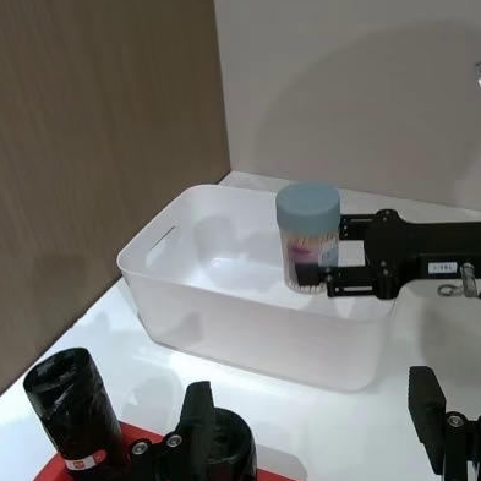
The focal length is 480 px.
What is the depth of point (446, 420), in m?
0.16
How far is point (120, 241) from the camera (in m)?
0.66
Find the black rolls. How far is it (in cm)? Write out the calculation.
Pixel: (81, 415)
Edge pixels: (60, 455), (120, 425)
Size in the image = sqrt((120 - 60)**2 + (455 - 425)**2) = 67 px
Actual size ~ 4.6 cm
Depth = focal length * actual size / size in the image = 480 * 4.6 / 67 = 33.0 cm
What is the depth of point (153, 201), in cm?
71.8
